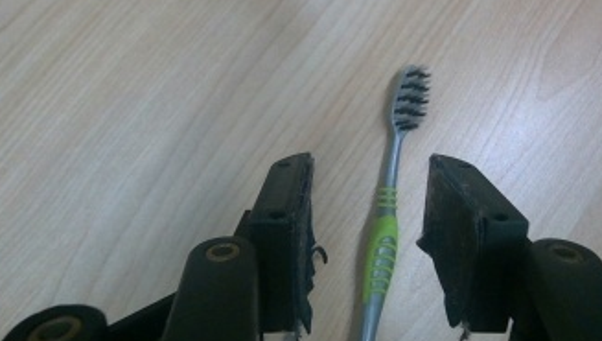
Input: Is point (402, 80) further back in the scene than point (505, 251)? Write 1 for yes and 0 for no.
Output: 1
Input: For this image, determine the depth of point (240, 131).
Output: 0.185 metres
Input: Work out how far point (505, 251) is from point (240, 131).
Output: 0.135 metres
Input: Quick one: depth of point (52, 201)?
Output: 0.184 metres
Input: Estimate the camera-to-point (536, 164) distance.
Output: 0.179 metres
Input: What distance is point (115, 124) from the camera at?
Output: 0.187 metres
